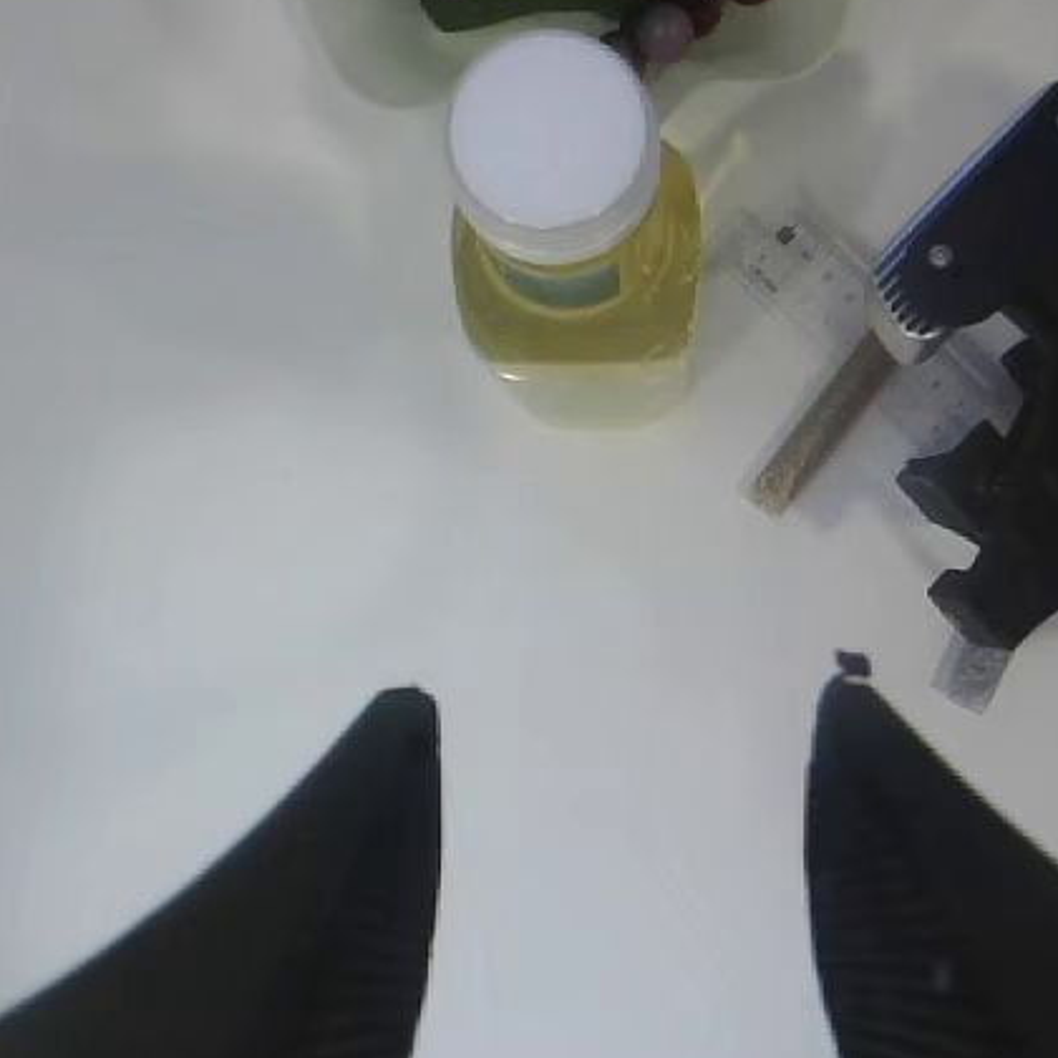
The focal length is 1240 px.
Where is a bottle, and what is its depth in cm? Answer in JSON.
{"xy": [575, 197], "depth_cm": 22.6}
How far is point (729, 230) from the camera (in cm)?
43.0
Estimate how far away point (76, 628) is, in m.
0.42
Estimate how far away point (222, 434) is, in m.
0.43
